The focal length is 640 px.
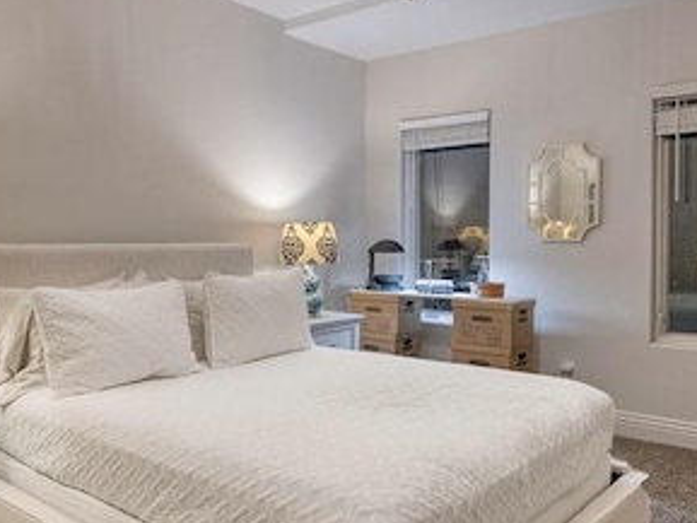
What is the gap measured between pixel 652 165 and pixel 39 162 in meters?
3.56

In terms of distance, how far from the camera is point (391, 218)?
530 centimetres

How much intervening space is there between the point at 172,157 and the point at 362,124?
6.67ft

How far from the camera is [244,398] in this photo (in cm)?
233

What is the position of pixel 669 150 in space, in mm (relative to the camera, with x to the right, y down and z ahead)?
(1991, -700, 4103)

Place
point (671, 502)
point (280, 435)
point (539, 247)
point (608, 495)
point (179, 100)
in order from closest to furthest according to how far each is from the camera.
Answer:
1. point (280, 435)
2. point (608, 495)
3. point (671, 502)
4. point (179, 100)
5. point (539, 247)

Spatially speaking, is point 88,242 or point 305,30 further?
point 305,30

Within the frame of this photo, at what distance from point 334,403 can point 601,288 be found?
264 centimetres

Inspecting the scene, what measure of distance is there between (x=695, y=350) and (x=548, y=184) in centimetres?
136

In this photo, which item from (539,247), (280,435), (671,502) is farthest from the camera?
(539,247)

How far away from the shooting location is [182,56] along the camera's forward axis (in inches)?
150

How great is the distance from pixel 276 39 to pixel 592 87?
2.16 m

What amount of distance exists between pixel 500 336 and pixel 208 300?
208 centimetres

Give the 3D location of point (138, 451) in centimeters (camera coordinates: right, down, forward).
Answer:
(-64, 57, 191)

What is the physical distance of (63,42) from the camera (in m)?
3.22

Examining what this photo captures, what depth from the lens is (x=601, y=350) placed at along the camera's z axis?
14.1 ft

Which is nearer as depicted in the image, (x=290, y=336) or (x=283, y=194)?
(x=290, y=336)

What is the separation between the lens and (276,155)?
177 inches

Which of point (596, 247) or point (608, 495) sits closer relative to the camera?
point (608, 495)

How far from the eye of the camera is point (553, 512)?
6.83 ft

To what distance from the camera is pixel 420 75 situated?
5057 millimetres

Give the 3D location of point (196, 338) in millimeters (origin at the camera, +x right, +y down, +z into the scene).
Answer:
(-764, 380, 3154)

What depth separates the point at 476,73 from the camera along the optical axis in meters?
4.77
